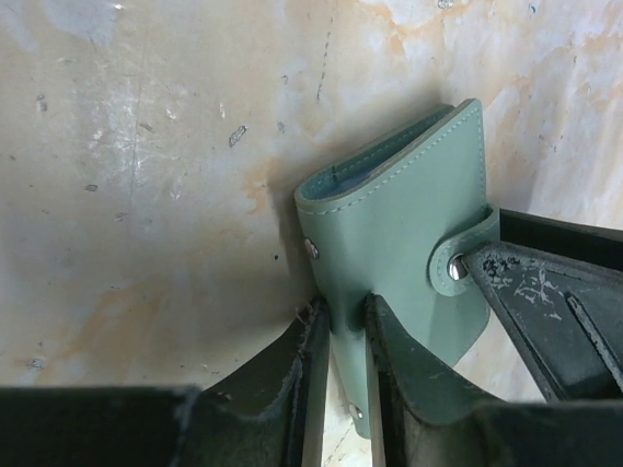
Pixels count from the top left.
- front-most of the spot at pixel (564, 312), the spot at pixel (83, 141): the spot at pixel (83, 141)
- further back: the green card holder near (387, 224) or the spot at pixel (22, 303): the green card holder near (387, 224)
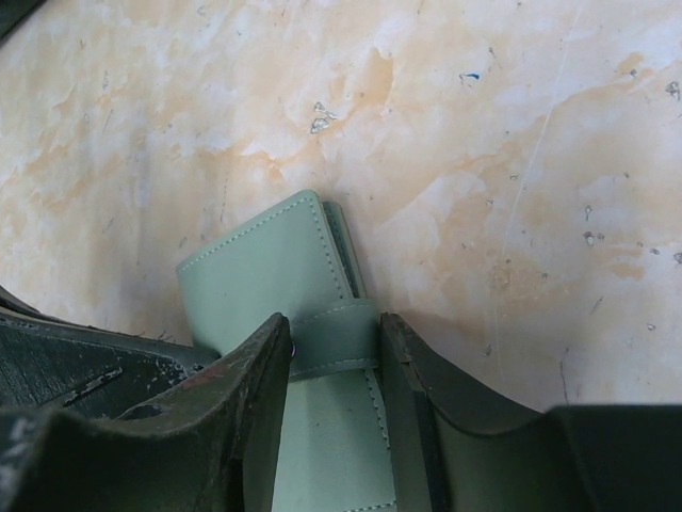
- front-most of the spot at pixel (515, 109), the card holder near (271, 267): the spot at pixel (515, 109)
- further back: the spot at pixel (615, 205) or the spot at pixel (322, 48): the spot at pixel (322, 48)
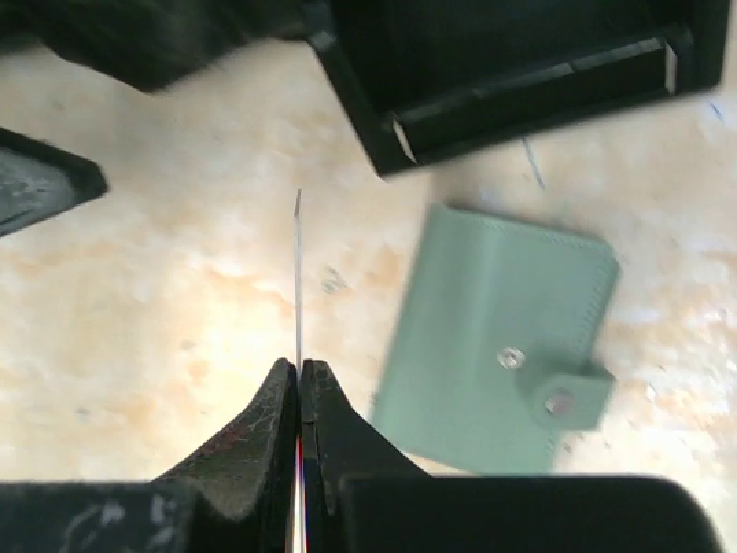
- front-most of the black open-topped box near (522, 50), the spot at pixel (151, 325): the black open-topped box near (522, 50)
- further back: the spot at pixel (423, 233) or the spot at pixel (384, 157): the spot at pixel (423, 233)
